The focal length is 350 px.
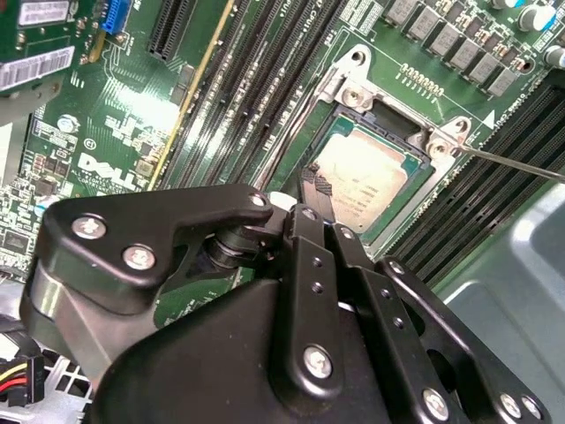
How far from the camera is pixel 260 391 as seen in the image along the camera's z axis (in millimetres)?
61

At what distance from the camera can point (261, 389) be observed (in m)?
0.062

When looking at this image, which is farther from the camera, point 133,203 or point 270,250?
point 270,250

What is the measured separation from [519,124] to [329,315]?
0.131 meters

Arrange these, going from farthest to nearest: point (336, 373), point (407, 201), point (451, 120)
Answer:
point (407, 201) → point (451, 120) → point (336, 373)

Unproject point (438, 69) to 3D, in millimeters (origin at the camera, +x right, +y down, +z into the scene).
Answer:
(64, -57, 140)

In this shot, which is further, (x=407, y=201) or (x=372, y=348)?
(x=407, y=201)

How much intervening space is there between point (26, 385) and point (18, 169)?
115 millimetres

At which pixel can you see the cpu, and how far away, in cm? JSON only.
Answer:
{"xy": [366, 177], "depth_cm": 15.6}

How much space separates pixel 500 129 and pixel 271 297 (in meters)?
0.135

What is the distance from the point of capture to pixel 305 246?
10.0cm

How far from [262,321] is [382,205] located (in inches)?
4.15

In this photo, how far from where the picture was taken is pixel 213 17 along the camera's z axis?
0.423 feet

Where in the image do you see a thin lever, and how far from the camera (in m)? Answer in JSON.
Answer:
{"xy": [516, 164], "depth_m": 0.126}

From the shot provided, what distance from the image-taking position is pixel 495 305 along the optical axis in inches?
6.83

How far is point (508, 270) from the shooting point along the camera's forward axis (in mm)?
175

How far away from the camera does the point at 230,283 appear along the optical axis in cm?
20.0

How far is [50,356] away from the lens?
231 mm

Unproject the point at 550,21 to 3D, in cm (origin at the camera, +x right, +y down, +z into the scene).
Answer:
(9.7, -6.8, 12.5)
